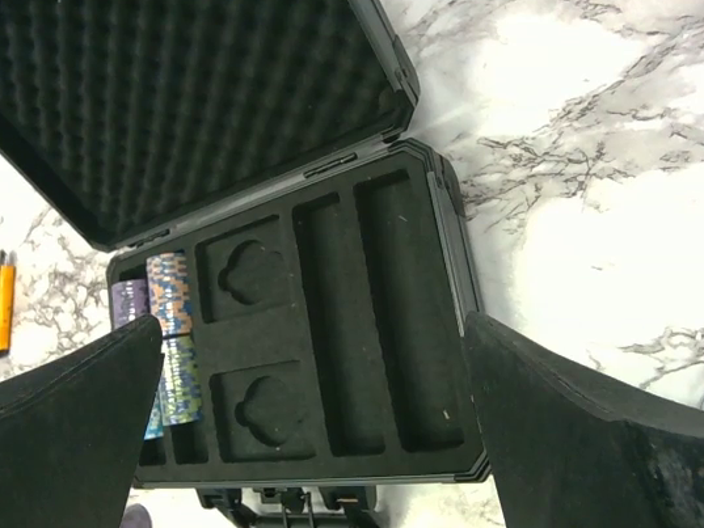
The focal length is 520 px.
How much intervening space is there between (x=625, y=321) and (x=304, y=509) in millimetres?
261

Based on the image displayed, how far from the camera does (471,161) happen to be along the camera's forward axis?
0.36m

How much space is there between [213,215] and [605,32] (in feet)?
1.00

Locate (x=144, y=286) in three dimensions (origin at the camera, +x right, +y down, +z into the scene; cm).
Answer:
(-18.2, 2.0, 44.3)

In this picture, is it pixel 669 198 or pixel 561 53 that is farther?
pixel 561 53

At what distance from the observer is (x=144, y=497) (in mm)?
508

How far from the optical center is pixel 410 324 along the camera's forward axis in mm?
339

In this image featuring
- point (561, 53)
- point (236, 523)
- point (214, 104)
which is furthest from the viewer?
point (236, 523)

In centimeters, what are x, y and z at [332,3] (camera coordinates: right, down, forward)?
(-1.2, -15.4, 30.0)

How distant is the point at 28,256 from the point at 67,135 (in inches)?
12.28

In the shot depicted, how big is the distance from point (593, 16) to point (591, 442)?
32.7 centimetres

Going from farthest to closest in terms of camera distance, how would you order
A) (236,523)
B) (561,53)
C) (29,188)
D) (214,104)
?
(29,188)
(236,523)
(214,104)
(561,53)

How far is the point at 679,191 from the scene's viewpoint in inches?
11.63

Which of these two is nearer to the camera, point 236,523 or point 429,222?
point 429,222

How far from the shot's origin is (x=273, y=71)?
1.117 ft

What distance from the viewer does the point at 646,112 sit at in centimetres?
30.6

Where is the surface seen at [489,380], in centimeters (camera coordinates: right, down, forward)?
(3.3, 2.8, 12.6)

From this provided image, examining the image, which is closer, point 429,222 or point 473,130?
point 429,222

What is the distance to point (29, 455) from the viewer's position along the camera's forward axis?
0.08 metres

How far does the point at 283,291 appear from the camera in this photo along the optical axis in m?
0.38

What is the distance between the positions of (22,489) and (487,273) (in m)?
0.30

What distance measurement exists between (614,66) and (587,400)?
298mm

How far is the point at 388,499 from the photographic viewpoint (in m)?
0.37
